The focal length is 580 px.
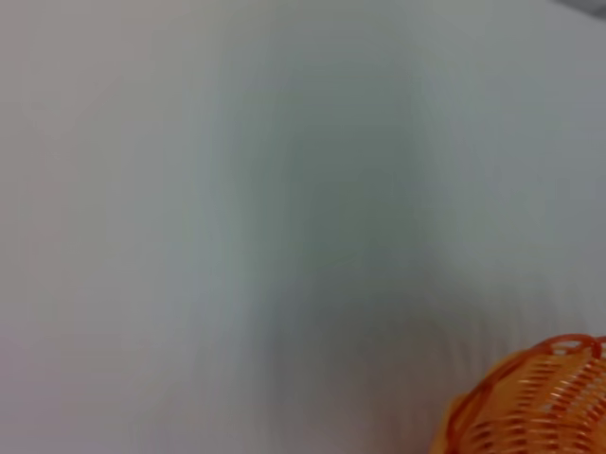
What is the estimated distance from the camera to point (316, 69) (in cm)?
27.8

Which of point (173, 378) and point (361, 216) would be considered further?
point (361, 216)

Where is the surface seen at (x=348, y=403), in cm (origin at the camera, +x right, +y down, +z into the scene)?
(2.2, 7.3, 24.2)

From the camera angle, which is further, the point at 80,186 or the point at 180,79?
the point at 180,79

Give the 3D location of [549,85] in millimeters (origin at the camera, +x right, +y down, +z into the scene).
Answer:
(162, -92, 372)

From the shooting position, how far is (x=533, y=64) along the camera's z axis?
0.37 m

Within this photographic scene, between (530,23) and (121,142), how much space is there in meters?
0.29

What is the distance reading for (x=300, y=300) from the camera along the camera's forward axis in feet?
0.79

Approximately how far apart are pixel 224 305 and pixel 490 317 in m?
0.14

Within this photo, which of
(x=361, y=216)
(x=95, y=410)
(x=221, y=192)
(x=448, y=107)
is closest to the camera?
(x=95, y=410)

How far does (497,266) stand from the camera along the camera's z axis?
1.007ft

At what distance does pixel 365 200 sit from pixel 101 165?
120 millimetres

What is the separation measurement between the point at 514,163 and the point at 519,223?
37 mm

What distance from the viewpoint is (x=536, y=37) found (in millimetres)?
378

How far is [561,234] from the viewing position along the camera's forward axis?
341 mm

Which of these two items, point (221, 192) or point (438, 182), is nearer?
point (221, 192)

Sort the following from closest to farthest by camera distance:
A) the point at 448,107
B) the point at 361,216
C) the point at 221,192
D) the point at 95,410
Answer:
the point at 95,410 → the point at 221,192 → the point at 361,216 → the point at 448,107

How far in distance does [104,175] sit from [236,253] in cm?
5.8

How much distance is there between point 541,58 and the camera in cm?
37.5

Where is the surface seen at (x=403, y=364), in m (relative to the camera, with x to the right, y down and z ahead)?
(0.048, 0.061, 0.261)

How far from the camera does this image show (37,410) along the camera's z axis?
0.606ft

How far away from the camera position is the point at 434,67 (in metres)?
0.32

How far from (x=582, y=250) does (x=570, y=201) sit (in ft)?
0.10
